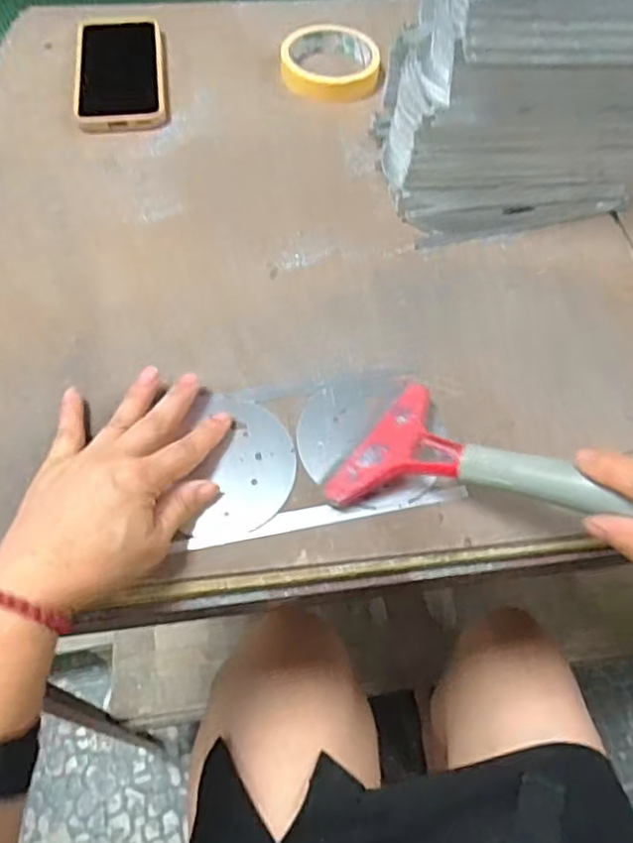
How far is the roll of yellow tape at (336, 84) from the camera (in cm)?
59.4
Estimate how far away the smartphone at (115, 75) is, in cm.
59.1
